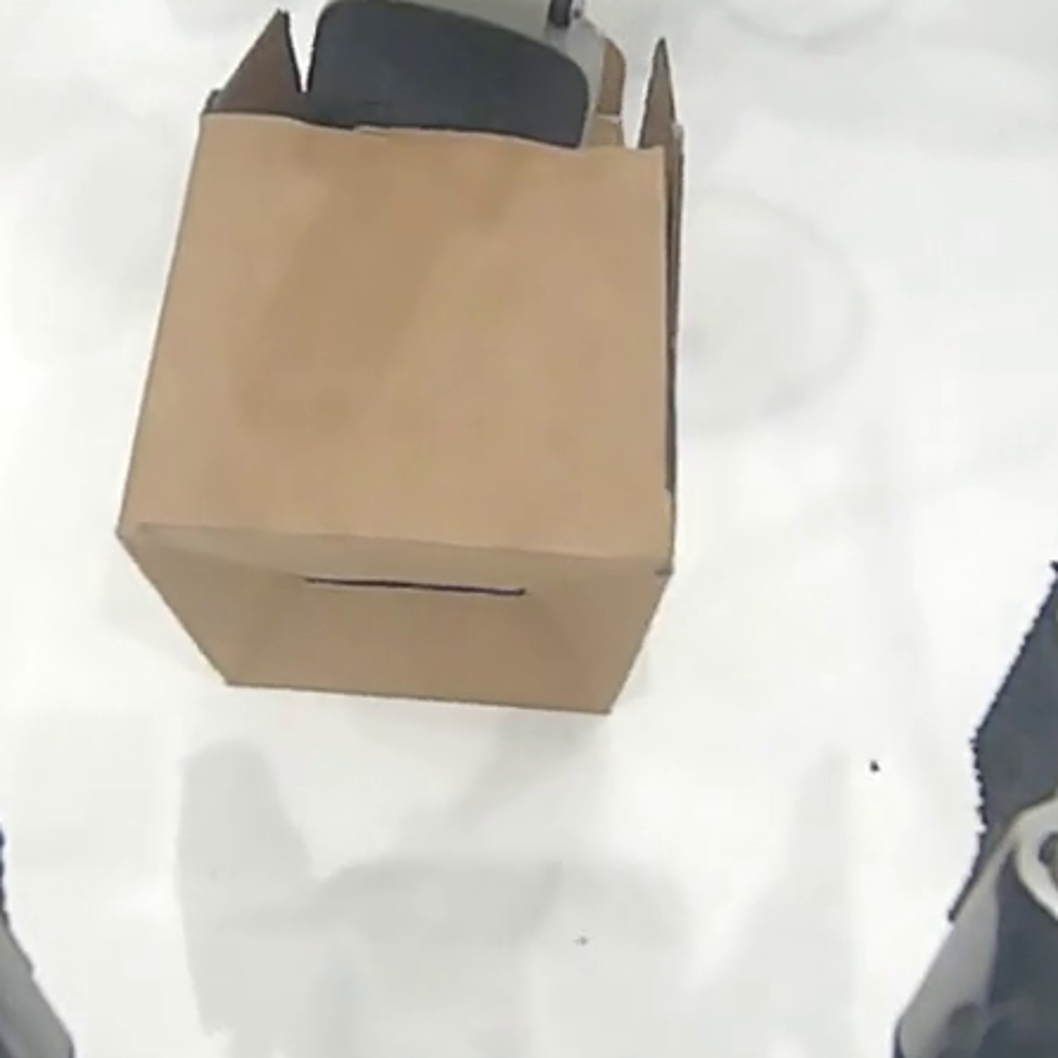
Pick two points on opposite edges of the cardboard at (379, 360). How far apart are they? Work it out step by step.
Real size: about 7.9 cm
Opposite edges: (154, 341), (672, 386)
Size in the image = sqrt((672 - 154)^2 + (386 - 341)^2) = 520 px
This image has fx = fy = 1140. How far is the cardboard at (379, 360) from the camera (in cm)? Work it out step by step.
Depth = focal length * real size / size in the image = 1140 * 7.9 / 520 = 17.3 cm
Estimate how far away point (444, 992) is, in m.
0.213
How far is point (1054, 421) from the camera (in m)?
0.268
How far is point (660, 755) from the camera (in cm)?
23.3
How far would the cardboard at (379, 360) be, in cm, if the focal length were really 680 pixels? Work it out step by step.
Depth = focal length * real size / size in the image = 680 * 7.9 / 520 = 10.3 cm
